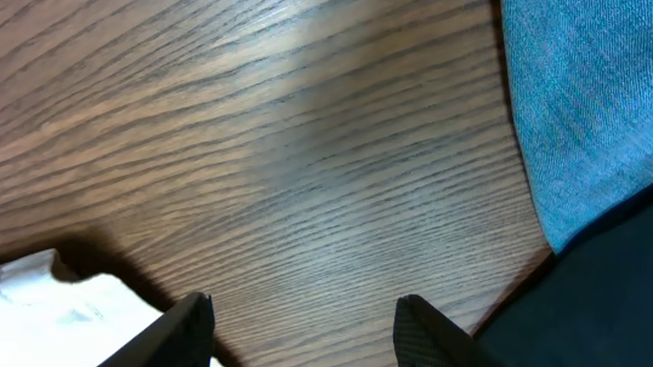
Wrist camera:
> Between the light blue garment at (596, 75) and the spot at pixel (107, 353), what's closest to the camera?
light blue garment at (596, 75)
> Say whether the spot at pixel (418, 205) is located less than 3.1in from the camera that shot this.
no
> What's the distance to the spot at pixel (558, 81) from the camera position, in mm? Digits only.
148
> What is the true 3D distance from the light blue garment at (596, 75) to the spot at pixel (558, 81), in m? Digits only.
0.011
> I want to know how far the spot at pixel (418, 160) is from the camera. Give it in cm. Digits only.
17.6
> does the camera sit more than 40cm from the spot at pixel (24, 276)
no
